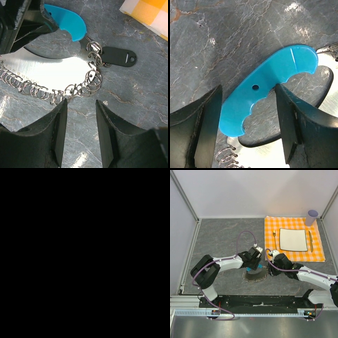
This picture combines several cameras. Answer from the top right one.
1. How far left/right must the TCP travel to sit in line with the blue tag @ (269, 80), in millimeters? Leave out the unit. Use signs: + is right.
18
